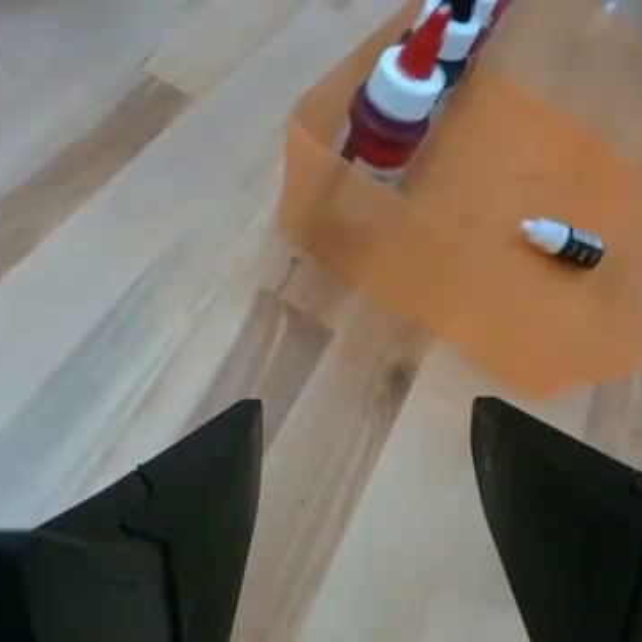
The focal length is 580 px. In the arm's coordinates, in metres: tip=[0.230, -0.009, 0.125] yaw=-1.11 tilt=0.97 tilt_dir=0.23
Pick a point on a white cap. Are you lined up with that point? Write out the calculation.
White cap: pixel (400, 95)
Going straight down, the gripper lands at: (235, 564)
Offset right in the picture: about 0.029 m
Offset up in the picture: about 0.151 m
Picture right, in the arm's axes = (cos(yaw), sin(yaw)) = (cos(-1.11), sin(-1.11)) = (0.445, -0.896)
Picture up, in the arm's axes = (-sin(yaw), cos(yaw)) = (0.896, 0.445)
Move = offset right * picture right + offset up * picture up = 0.029 * (0.445, -0.896) + 0.151 * (0.896, 0.445) = (0.148, 0.041) m
Target = tip + move = (0.230, -0.009) + (0.148, 0.041) = (0.378, 0.032) m
Length of the move = sqrt(0.148^2 + 0.041^2) = 0.154 m
Lined up (within 0.02 m)? 0.154 >= 0.02, so no
